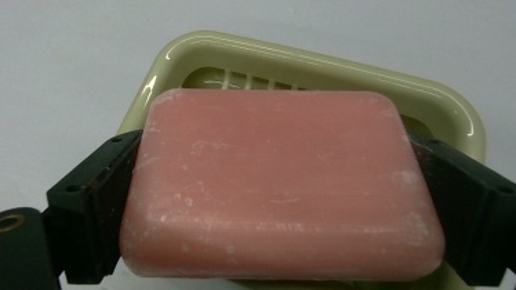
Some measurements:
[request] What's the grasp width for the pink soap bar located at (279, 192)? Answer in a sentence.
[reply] Edge to edge, the pink soap bar located at (279, 192) spans 1.9 in.
